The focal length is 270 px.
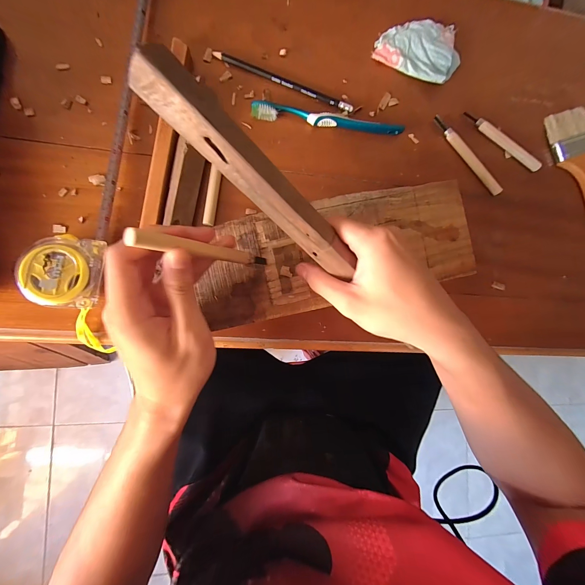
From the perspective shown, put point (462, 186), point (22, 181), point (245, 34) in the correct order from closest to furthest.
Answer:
point (22, 181) → point (245, 34) → point (462, 186)

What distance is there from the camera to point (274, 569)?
0.234m

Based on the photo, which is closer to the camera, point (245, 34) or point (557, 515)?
point (557, 515)

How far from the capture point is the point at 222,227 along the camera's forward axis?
0.903ft

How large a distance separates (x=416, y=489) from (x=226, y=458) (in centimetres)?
28.3

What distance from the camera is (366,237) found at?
210mm

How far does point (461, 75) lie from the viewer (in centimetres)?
36.2

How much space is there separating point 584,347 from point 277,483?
0.453m

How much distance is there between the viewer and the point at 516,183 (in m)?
0.368

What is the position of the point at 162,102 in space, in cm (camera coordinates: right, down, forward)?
(-7.9, -11.6, 16.8)

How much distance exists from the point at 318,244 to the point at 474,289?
0.886 feet

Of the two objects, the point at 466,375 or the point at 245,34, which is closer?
the point at 466,375

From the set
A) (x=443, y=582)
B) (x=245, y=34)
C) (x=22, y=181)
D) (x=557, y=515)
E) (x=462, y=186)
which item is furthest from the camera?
(x=462, y=186)

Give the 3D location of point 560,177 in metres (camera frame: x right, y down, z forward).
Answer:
(0.372, -0.159, 0.381)

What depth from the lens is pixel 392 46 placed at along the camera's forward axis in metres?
0.338

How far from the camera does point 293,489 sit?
0.302 m

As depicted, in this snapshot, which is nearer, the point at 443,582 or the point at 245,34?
the point at 443,582

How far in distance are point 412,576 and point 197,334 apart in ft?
0.824

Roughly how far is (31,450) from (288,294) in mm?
1930

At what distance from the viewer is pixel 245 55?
1.060ft

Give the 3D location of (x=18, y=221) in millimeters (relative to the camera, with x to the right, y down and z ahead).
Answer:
(-288, -75, 289)

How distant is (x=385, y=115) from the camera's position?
346 millimetres

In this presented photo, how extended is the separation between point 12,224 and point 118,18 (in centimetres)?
25.5
